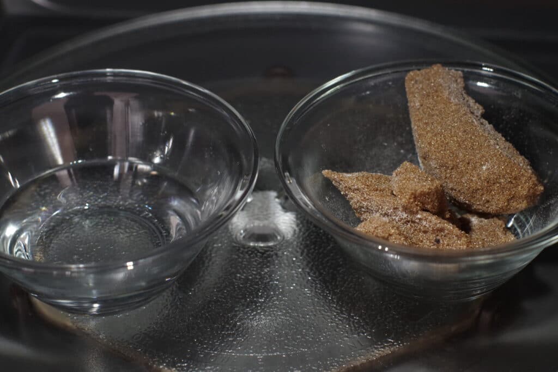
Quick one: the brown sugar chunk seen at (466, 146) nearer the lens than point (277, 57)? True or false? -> true
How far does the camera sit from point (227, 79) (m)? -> 0.470
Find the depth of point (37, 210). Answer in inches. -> 15.9
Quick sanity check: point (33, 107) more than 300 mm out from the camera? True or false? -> true
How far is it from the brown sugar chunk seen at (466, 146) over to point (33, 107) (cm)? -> 16.5
